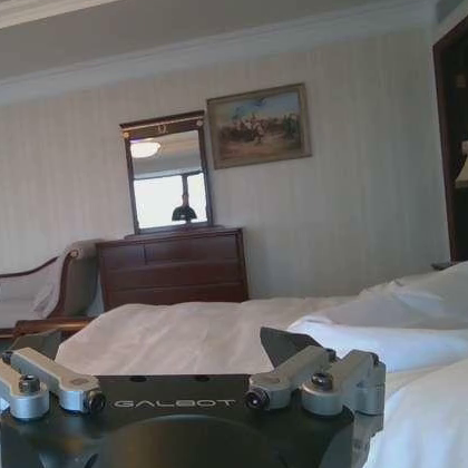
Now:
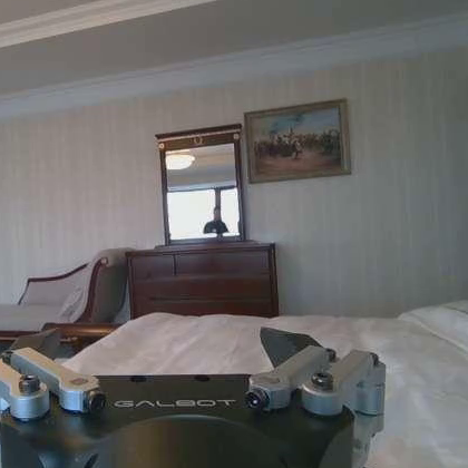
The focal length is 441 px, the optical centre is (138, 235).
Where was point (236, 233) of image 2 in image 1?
[204, 219]
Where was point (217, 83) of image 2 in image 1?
[179, 70]
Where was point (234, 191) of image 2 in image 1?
[200, 176]
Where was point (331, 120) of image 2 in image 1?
[291, 104]
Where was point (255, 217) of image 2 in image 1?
[222, 203]
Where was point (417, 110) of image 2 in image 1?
[371, 92]
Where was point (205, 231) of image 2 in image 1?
[174, 218]
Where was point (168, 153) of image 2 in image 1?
[133, 142]
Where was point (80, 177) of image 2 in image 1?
[46, 170]
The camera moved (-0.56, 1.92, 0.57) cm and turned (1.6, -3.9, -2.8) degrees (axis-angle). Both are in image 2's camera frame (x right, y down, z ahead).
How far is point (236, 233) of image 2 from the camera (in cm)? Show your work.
Same point in image 1: (204, 219)
Lens distortion: small
Without the rotation = (204, 219) rotated by (-1.6, 3.9, 2.8) degrees = (235, 235)
Disparity in y = 235 - 233 = 2 px, too small to triangulate
Estimated depth: about 366.9 cm
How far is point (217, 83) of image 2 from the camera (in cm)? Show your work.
Same point in image 1: (179, 70)
Lens distortion: small
Without the rotation = (179, 70) rotated by (-1.6, 3.9, 2.8) degrees = (217, 85)
Disparity in y = 85 - 83 = 2 px, too small to triangulate
Estimated depth: about 371.9 cm
